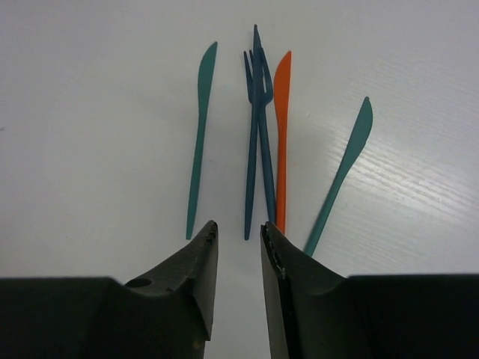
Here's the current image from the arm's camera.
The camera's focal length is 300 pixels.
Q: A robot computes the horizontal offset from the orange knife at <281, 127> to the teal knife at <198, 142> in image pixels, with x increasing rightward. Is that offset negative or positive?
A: negative
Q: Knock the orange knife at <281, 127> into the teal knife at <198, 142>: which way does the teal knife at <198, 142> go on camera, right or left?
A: left
